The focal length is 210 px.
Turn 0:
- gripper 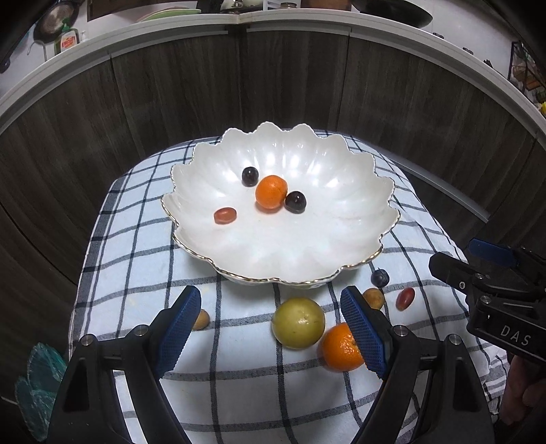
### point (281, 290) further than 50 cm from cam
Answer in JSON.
{"value": false}

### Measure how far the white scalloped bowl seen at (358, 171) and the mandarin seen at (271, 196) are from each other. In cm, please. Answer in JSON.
{"value_cm": 14.2}

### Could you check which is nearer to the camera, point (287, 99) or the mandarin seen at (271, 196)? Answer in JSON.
{"value": "mandarin seen at (271, 196)"}

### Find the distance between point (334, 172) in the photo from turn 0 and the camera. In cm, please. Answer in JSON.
{"value_cm": 31.4}

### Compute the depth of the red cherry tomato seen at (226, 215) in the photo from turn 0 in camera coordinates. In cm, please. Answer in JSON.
{"value_cm": 26.0}

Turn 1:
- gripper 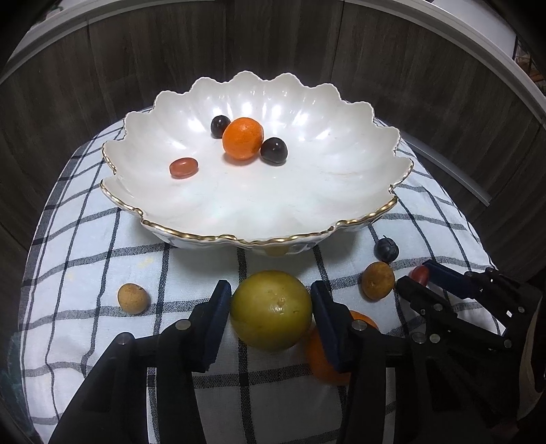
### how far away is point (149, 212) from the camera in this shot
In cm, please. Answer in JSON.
{"value_cm": 12.8}

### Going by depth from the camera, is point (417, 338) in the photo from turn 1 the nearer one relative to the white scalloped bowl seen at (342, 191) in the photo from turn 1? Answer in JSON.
{"value": true}

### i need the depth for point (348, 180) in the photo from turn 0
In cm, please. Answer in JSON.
{"value_cm": 30.0}

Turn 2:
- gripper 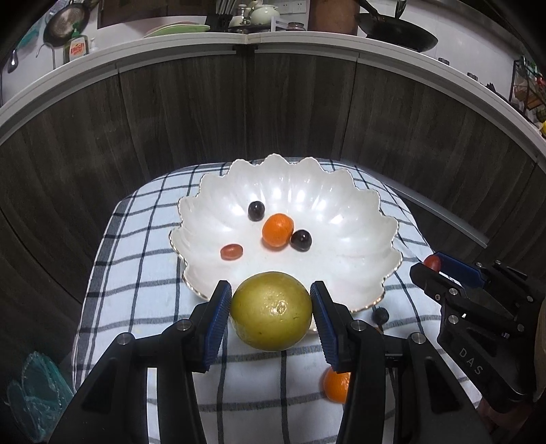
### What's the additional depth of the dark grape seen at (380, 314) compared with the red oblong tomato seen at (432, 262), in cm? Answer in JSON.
{"value_cm": 7.3}

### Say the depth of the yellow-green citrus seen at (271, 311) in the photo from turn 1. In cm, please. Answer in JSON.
{"value_cm": 9.6}

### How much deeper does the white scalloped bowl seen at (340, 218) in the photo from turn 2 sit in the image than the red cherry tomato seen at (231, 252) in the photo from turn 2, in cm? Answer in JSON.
{"value_cm": 5.7}

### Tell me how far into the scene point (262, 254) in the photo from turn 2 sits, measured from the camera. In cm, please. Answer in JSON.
{"value_cm": 27.9}

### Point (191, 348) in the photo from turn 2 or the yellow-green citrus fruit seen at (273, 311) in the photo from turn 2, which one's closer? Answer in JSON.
{"value": "point (191, 348) in the photo from turn 2"}

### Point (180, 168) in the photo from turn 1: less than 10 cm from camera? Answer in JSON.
{"value": false}

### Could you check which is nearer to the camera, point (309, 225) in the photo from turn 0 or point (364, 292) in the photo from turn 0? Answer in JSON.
{"value": "point (364, 292) in the photo from turn 0"}

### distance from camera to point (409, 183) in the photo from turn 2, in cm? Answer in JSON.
{"value_cm": 50.7}

